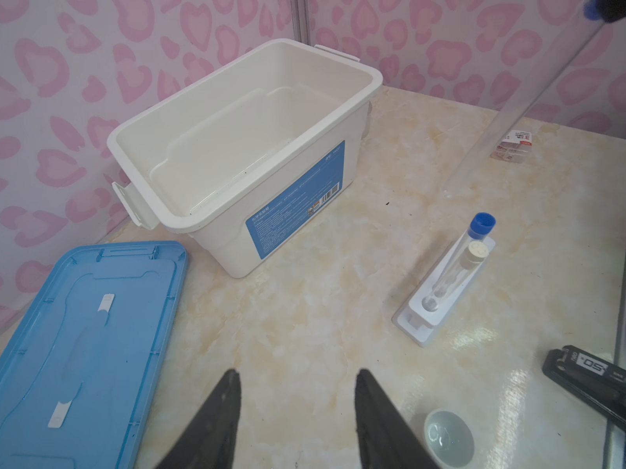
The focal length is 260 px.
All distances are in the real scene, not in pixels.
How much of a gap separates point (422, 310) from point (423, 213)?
0.182 metres

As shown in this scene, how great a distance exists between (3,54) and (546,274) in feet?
2.495

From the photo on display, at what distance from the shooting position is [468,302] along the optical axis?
361mm

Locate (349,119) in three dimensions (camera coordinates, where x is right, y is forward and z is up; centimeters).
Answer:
(4.7, 35.3, 14.3)

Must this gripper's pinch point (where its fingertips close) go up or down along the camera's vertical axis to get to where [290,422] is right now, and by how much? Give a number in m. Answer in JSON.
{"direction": "down", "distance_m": 0.151}

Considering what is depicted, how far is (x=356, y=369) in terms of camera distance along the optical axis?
0.326m

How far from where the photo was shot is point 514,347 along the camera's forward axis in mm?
329

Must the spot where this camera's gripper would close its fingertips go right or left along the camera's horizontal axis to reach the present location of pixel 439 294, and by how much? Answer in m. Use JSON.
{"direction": "right", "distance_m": 0.151}

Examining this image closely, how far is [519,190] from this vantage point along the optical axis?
0.452 m

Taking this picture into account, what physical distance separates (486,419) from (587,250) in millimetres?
269

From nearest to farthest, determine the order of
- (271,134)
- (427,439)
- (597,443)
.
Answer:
(427,439) → (597,443) → (271,134)

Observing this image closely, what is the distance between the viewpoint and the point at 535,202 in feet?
1.434

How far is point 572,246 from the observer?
1.289 feet

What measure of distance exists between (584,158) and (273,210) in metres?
0.534

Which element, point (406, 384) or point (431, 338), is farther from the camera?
point (431, 338)

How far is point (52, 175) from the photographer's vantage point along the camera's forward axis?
39.3 centimetres

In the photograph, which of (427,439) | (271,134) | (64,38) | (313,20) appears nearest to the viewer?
(427,439)

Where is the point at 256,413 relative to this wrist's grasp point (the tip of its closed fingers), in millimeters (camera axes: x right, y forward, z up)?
(-61, 213, -148)

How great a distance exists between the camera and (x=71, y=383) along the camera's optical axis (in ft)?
1.082

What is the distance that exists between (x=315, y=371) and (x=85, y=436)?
28.6 cm

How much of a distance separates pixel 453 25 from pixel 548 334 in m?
0.561

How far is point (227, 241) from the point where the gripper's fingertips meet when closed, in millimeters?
242

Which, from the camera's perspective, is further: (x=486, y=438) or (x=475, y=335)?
(x=475, y=335)

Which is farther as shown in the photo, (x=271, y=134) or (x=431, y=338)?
(x=271, y=134)

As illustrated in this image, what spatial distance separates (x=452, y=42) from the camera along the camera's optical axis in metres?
0.581

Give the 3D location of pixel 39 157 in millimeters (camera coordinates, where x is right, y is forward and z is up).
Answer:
(-421, 372, 111)

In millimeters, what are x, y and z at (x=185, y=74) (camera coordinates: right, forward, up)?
(-258, 511, 303)
